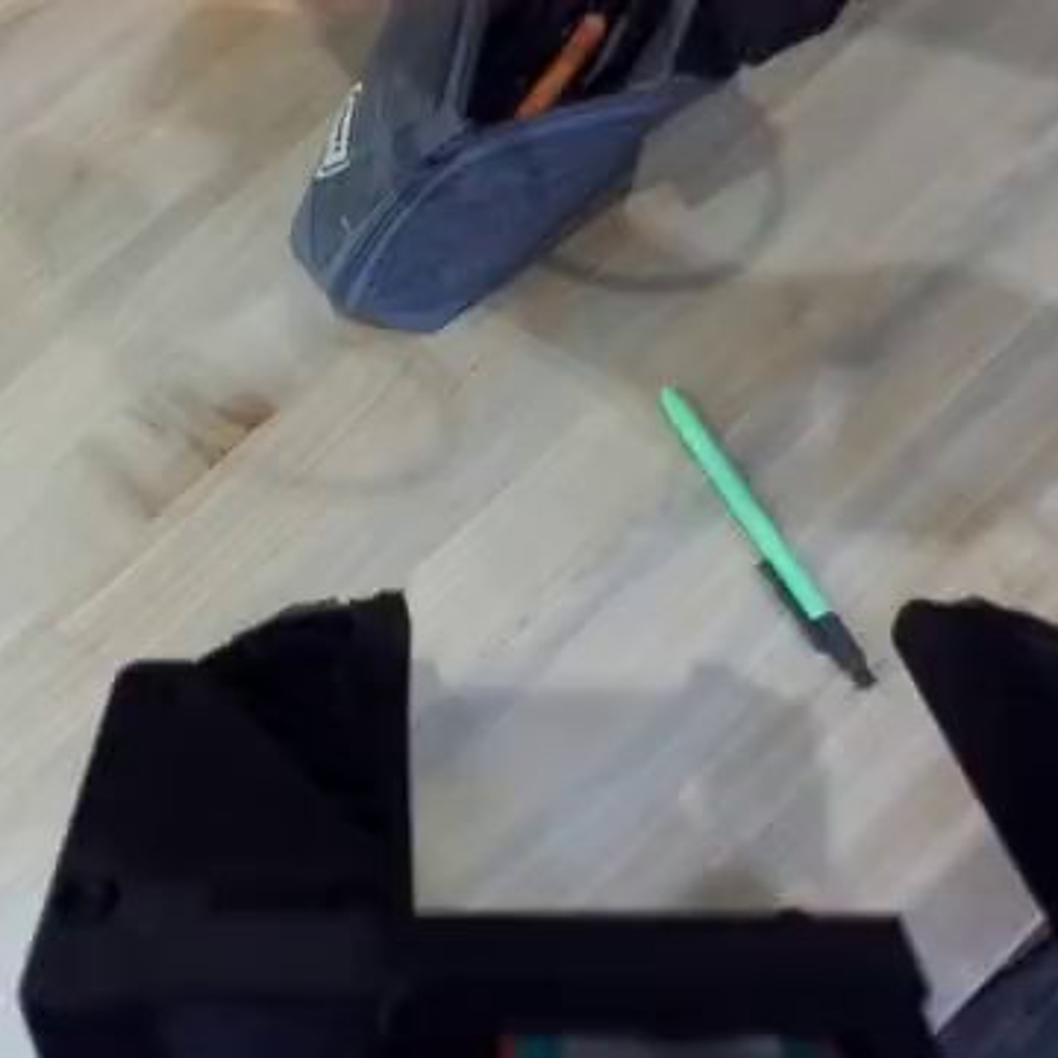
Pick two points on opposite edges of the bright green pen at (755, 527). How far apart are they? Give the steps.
Real size ≈ 14.6 cm
Opposite edges: (662, 391), (865, 687)
Apparent size = sqrt((865 - 662)^2 + (687 - 391)^2) = 359 px
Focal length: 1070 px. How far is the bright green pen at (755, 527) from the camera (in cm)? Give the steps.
Distance = focal length * real size / apparent size = 1070 * 14.6 / 359 = 43.5 cm
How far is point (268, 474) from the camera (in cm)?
45.7
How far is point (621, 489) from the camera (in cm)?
45.2
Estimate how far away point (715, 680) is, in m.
0.435
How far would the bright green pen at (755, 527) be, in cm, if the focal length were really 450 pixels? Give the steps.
Distance = focal length * real size / apparent size = 450 * 14.6 / 359 = 18.3 cm
